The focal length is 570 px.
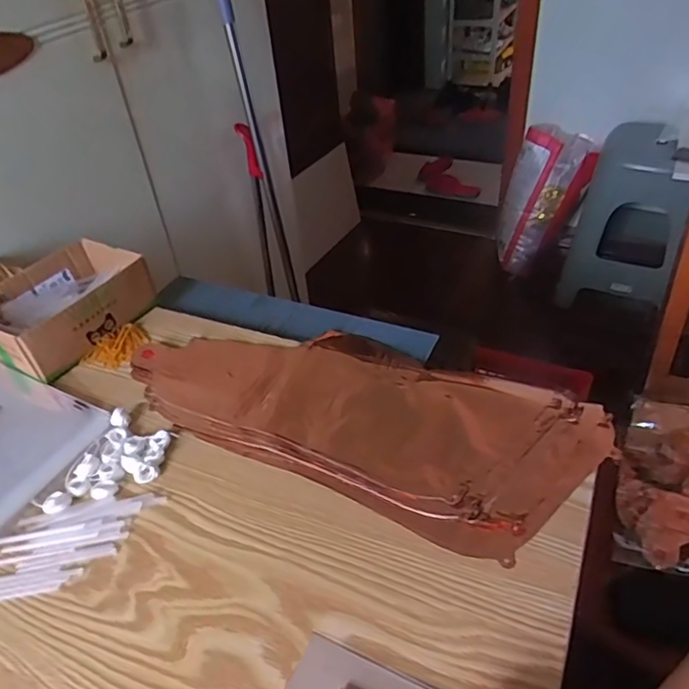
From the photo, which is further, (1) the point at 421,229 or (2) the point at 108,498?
(1) the point at 421,229

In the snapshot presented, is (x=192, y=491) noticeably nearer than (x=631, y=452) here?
Yes

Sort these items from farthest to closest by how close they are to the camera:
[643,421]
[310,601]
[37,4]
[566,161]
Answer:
[566,161] → [643,421] → [37,4] → [310,601]

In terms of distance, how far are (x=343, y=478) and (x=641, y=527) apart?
1.775 ft

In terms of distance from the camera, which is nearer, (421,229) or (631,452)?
(631,452)

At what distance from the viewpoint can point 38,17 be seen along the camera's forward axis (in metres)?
0.858

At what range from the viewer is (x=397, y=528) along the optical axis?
1.583 ft

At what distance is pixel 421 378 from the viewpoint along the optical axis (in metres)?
0.632

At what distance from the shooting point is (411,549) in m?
0.468

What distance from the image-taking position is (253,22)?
4.785 ft

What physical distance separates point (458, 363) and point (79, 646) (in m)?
0.790

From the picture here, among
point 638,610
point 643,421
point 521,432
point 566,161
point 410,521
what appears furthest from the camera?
point 566,161

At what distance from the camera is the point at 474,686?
1.269 ft

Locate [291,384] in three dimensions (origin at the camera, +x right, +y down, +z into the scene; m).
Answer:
(-0.058, 0.043, 0.618)

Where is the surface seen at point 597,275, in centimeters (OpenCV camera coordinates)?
(89.9, -24.4, 202.6)

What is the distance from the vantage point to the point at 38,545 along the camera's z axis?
491 millimetres

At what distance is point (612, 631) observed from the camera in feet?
2.476

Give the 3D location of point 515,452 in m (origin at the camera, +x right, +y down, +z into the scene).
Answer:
(0.159, 0.101, 0.533)

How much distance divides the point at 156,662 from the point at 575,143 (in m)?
2.481

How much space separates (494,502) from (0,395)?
539 mm

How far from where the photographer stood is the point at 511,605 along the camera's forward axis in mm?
427

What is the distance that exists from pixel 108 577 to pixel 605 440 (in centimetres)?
46.0

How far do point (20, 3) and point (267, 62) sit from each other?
82.6 cm
